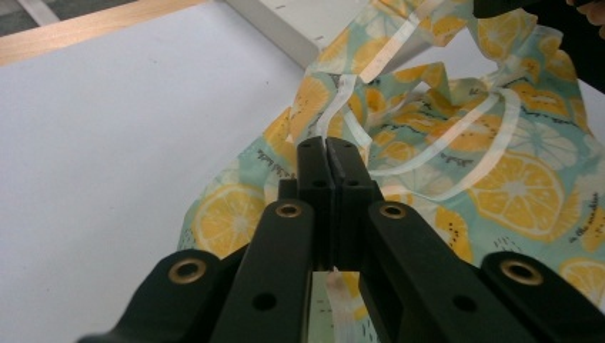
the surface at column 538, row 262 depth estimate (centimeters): 6
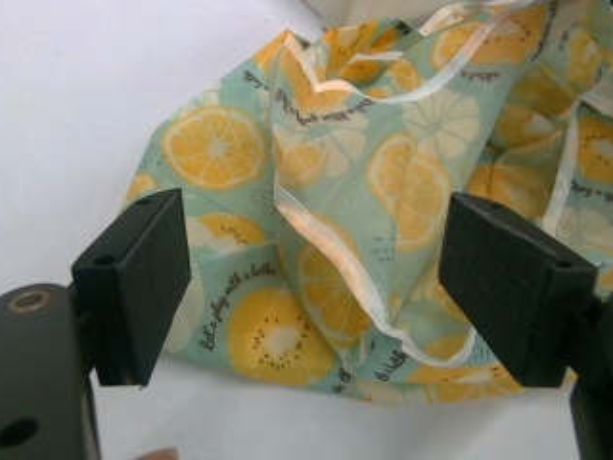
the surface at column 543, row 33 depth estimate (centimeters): 21
